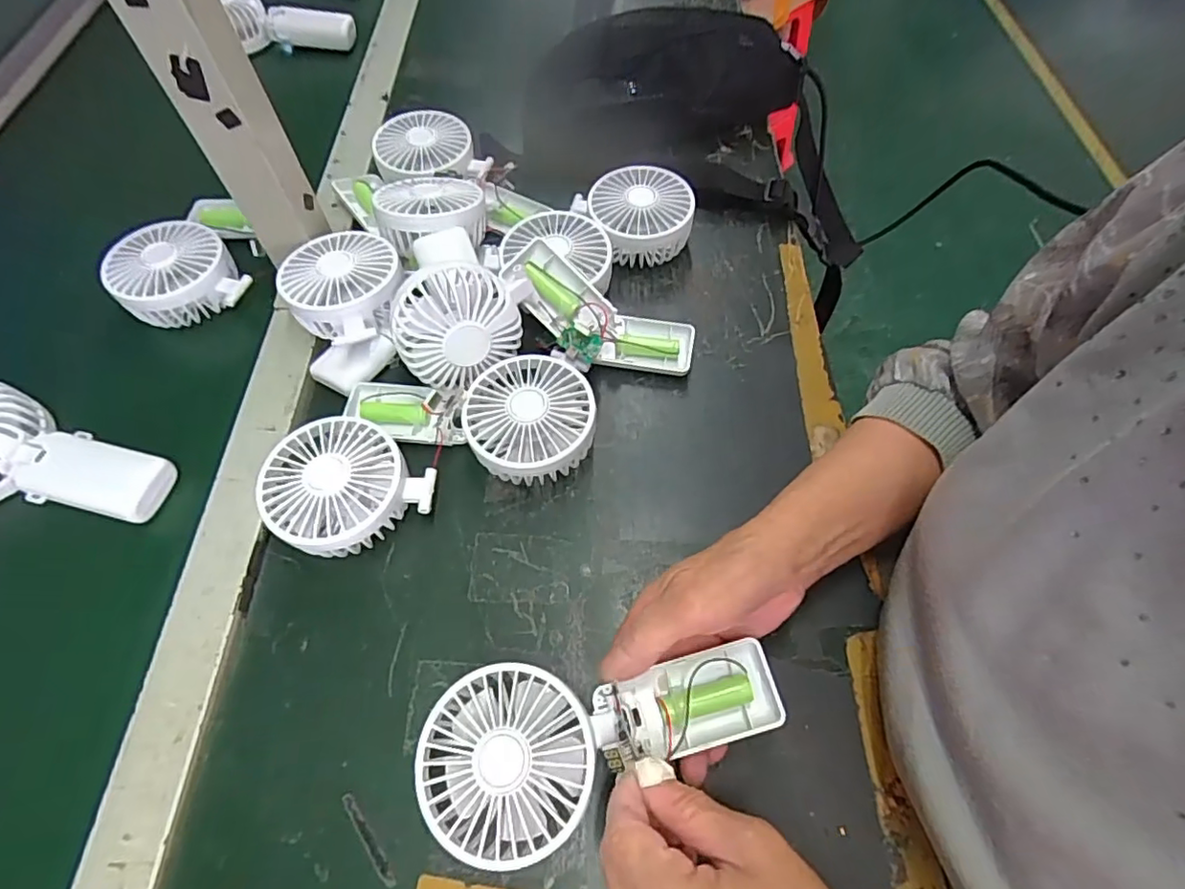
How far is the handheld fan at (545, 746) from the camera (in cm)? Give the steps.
Endpoints: (424, 823), (755, 638)
Real span ~ 19.3 cm
Apparent span = sqrt((755 - 424)**2 + (823 - 638)**2) = 379 px
Focal length ~ 580 px
Distance = focal length * real span / apparent span = 580 * 19.3 / 379 = 29.5 cm
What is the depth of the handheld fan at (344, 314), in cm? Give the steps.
Endpoints: (343, 231), (344, 396)
Real span ~ 12.6 cm
Apparent span = sqrt((344 - 343)**2 + (396 - 231)**2) = 165 px
Distance = focal length * real span / apparent span = 580 * 12.6 / 165 = 44.3 cm
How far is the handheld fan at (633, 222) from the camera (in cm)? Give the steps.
Endpoints: (585, 208), (696, 208)
Real span ~ 9.4 cm
Apparent span = 696 - 585 = 111 px
Distance = focal length * real span / apparent span = 580 * 9.4 / 111 = 49.1 cm
